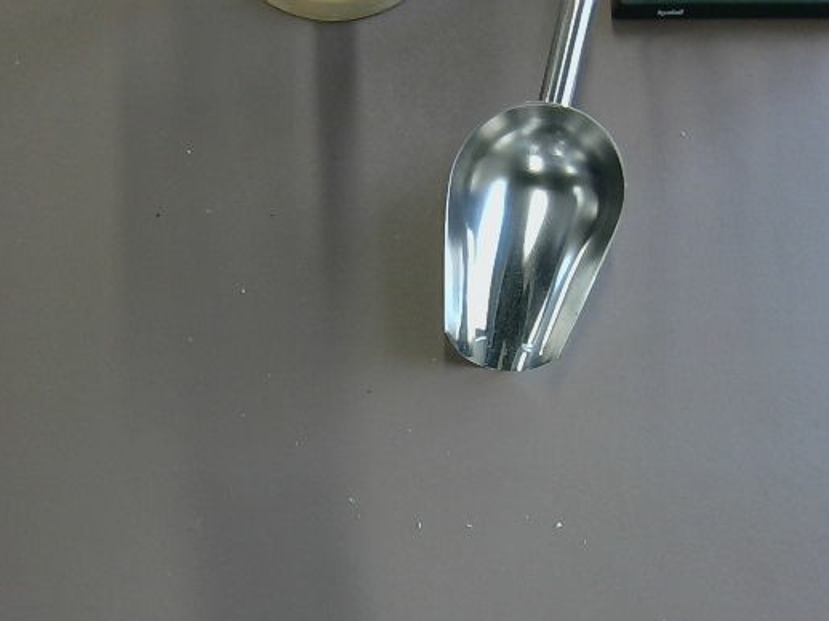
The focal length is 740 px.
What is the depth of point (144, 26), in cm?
45.8
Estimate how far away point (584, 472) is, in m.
0.431
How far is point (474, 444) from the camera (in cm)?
43.4
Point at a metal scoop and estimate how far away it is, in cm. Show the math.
Location: (536, 176)
Opposite edges: (518, 369), (549, 56)
Size in pixels = sqrt((549 - 518)**2 + (369 - 56)**2) = 315 px
True size ~ 17.4 cm
Depth = focal length * true size / size in pixels = 740 * 17.4 / 315 = 40.9 cm
